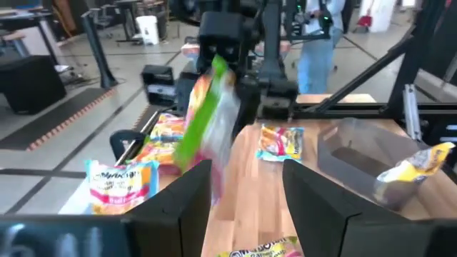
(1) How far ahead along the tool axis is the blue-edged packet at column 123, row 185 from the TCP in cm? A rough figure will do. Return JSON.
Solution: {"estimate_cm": 25}
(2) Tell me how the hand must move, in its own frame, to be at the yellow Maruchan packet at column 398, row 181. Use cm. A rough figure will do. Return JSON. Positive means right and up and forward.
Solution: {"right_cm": 28, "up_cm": -16, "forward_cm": 24}
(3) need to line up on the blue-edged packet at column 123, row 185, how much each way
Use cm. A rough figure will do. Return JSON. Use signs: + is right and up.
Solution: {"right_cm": -20, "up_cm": -18}
